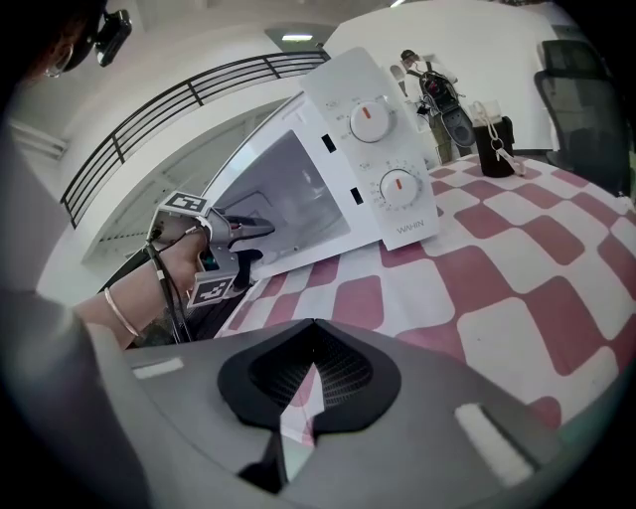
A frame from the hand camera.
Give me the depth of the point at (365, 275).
8.5 inches
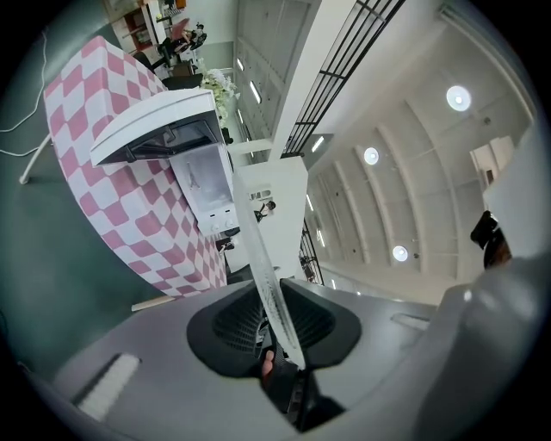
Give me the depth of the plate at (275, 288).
3.8 inches
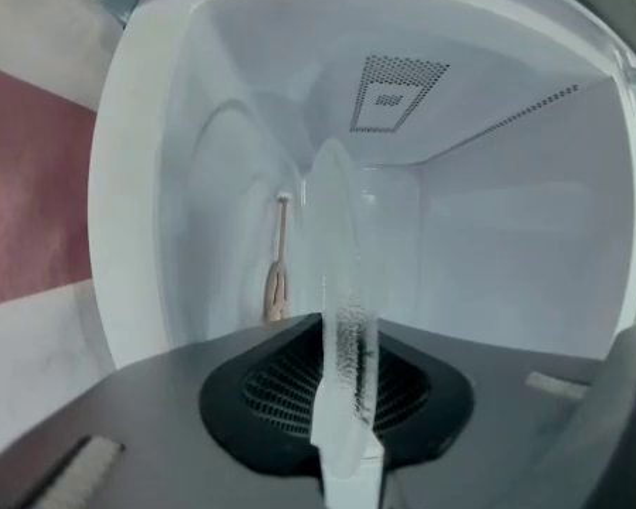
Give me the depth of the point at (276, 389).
3.1 inches
